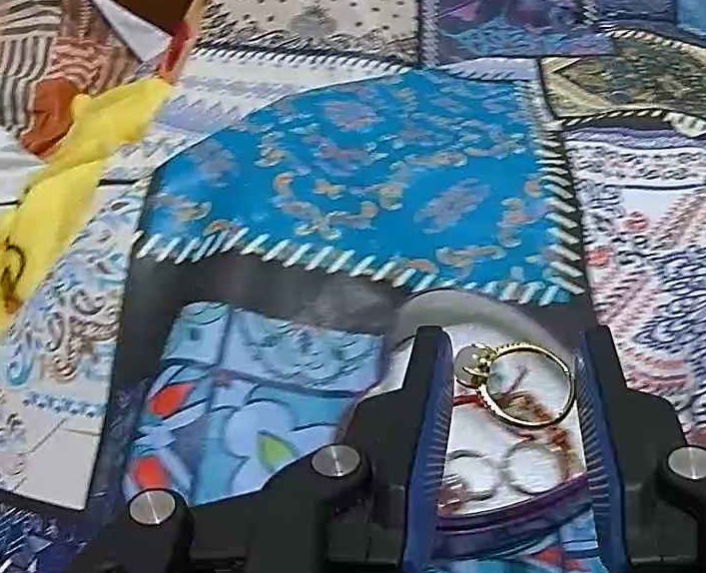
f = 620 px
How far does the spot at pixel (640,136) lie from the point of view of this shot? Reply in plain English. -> In camera coordinates, the spot at pixel (640,136) has a depth of 35.8 cm.
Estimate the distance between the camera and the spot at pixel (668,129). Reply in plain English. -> From where the picture was taken, the spot at pixel (668,129) is about 35.8 cm away.
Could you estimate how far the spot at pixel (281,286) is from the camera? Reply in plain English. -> The distance from the camera to the spot at pixel (281,286) is 27.5 cm.
